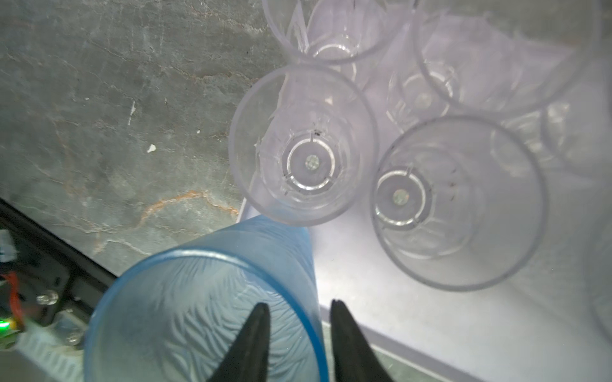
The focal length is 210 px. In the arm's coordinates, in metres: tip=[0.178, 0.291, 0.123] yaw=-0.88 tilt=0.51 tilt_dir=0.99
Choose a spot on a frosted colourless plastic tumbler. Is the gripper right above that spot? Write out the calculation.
Frosted colourless plastic tumbler: pixel (304, 134)
Spot straight below the gripper: (316, 248)
Error right in the picture: about -0.011 m
Error up in the picture: about 0.103 m
Picture right, in the arm's axes = (cos(yaw), sin(yaw)) = (cos(-0.88), sin(-0.88)) = (0.637, -0.771)
Picture up, in the arm's axes = (-sin(yaw), cos(yaw)) = (0.771, 0.637)
Move = error right * picture right + error up * picture up = -0.011 * (0.637, -0.771) + 0.103 * (0.771, 0.637) = (0.072, 0.074) m
New position = tip + move = (0.178, 0.291) + (0.072, 0.074) = (0.250, 0.365) m
Length of the move = sqrt(0.072^2 + 0.074^2) = 0.103 m
Lined up (within 0.02 m)? 0.103 >= 0.02, so no
